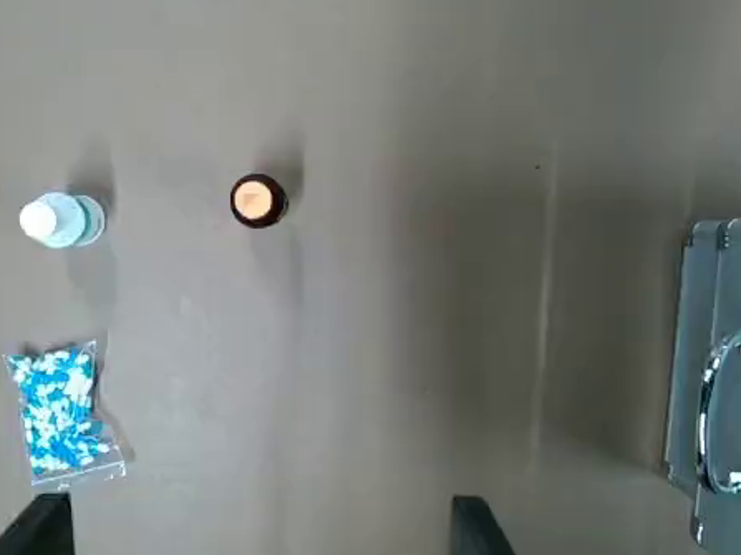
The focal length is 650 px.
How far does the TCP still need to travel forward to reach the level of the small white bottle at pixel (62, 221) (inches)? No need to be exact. ~15 inches.
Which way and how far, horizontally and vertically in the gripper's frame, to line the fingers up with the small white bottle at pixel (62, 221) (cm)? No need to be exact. 19 centimeters left / 7 centimeters up.
